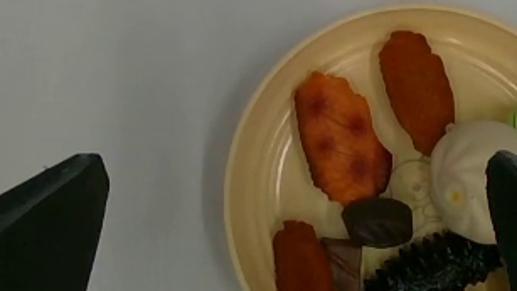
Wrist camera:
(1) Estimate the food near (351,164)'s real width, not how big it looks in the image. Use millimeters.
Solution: 36 mm
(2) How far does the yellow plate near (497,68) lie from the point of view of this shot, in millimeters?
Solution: 353 mm
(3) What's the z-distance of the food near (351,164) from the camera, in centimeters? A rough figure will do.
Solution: 33 cm
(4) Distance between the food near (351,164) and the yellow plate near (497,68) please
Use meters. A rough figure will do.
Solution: 0.10 m
